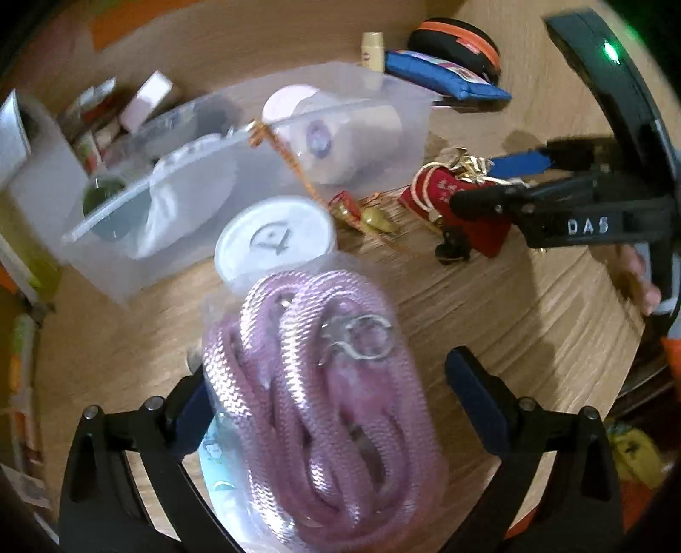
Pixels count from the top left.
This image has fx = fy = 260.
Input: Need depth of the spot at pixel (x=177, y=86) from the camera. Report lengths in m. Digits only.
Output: 0.229
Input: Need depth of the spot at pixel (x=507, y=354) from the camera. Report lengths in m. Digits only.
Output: 0.111
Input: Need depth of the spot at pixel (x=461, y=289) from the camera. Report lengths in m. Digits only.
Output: 0.135
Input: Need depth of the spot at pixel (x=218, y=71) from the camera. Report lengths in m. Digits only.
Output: 0.245
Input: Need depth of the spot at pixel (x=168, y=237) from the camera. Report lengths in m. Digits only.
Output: 0.133
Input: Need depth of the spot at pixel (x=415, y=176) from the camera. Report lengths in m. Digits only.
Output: 0.176
